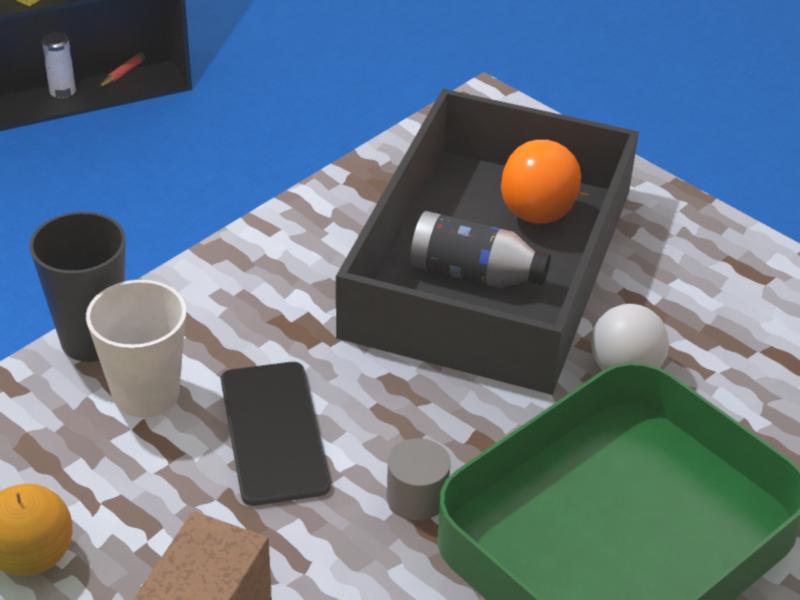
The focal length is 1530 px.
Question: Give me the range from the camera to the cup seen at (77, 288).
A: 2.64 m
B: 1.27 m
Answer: B

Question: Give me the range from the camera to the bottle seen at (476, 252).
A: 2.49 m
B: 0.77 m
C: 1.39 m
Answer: C

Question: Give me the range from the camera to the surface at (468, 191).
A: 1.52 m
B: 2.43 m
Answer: A

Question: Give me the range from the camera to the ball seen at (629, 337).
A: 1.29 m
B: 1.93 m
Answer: A

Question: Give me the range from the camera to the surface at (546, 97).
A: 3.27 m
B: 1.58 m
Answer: A

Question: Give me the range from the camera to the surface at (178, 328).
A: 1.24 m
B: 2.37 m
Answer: A

